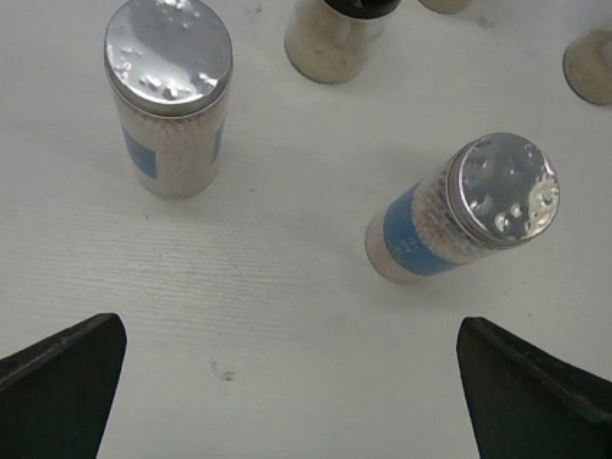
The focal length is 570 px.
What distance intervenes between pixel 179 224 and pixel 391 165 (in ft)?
0.533

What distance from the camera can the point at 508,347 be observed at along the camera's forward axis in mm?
115

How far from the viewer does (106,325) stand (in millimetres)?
136

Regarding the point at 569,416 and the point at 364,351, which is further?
the point at 364,351

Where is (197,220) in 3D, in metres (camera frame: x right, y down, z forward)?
(-0.074, -0.006, 0.387)

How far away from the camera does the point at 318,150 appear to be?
41.8cm

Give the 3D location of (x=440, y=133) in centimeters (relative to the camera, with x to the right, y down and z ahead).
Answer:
(10.5, -7.4, 44.3)

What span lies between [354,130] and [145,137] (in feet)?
0.607

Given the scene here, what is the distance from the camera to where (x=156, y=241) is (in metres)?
0.378

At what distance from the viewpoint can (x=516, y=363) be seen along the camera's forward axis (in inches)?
4.26

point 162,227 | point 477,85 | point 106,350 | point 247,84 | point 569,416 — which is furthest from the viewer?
point 477,85

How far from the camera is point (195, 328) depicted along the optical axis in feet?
1.214

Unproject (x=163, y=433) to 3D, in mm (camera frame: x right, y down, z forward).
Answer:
(-90, 130, 351)

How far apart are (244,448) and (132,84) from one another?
0.773 ft

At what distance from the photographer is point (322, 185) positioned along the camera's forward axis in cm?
41.2

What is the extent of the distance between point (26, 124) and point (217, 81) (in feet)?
0.624

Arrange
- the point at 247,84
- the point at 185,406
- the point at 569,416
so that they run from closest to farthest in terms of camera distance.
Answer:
1. the point at 569,416
2. the point at 185,406
3. the point at 247,84

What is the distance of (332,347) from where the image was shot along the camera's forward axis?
1.266ft

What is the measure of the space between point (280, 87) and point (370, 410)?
241 mm

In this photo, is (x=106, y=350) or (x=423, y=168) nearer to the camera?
(x=106, y=350)

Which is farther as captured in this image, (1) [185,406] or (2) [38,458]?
(1) [185,406]

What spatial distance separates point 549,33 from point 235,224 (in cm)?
31.9

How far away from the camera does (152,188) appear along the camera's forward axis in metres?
0.373
